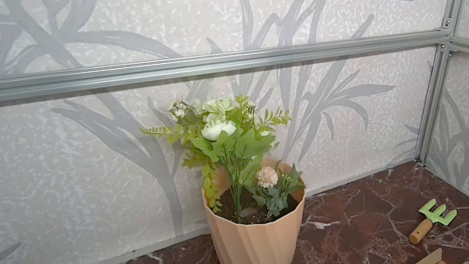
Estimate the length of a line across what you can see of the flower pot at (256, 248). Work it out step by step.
True size ≈ 15.5 cm
Edges: (213, 240), (296, 238)
Size in the image = √((296 − 213)² + (240 − 238)²) = 83 px
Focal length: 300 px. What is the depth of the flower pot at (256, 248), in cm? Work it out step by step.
Depth = focal length × true size / size in the image = 300 × 15.5 / 83 = 56.0 cm
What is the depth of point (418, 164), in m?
0.97
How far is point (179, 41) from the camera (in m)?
0.58
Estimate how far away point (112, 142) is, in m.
0.59
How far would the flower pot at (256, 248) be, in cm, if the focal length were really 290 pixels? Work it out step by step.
Depth = focal length × true size / size in the image = 290 × 15.5 / 83 = 54.2 cm
